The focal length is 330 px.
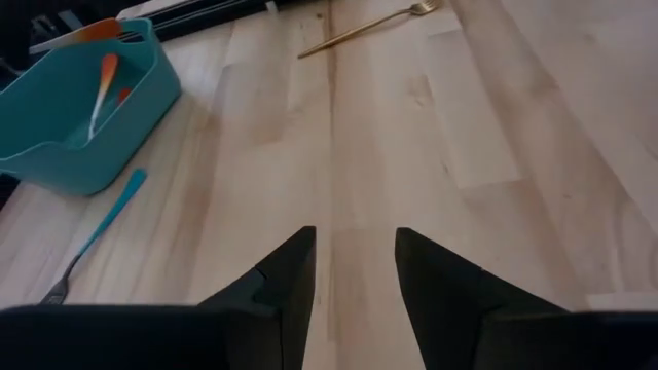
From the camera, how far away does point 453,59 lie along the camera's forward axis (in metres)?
0.311

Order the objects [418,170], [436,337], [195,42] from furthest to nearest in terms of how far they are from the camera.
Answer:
[195,42] → [418,170] → [436,337]

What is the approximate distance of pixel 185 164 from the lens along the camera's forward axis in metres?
0.328

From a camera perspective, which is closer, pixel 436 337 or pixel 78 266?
pixel 436 337

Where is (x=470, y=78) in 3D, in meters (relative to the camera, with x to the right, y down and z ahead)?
(0.123, -0.097, 0.292)

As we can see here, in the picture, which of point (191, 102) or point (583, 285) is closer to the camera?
point (583, 285)

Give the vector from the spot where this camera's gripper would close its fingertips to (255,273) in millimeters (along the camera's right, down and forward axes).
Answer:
(-26, -1, -38)

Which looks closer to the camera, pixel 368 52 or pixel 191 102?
pixel 368 52

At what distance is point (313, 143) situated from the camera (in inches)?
11.74

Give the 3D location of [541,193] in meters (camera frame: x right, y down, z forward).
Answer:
(0.137, 0.003, 0.216)

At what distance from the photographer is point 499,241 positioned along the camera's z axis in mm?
206

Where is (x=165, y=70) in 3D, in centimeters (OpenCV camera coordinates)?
(-18.6, -13.2, 37.0)

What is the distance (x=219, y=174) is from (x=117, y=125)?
118 mm

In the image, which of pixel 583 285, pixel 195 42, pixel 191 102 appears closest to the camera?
pixel 583 285

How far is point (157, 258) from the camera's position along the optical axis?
0.890ft

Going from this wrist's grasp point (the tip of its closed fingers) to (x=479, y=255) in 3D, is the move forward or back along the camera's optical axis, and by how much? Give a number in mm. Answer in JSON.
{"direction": "forward", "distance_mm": 95}

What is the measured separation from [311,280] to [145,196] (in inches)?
11.21

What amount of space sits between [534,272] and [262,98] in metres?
0.292

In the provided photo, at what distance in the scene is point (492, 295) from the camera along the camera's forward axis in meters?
0.063

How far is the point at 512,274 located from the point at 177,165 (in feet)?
0.992

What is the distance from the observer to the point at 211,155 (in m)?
0.326

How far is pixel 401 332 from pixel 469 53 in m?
0.257

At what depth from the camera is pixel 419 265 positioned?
85mm

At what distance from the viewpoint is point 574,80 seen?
261mm

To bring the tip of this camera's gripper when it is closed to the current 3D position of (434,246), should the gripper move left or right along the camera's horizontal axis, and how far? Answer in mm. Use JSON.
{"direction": "right", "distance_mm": 18}

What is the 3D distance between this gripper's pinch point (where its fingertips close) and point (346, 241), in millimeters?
127

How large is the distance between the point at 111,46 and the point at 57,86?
7.9cm
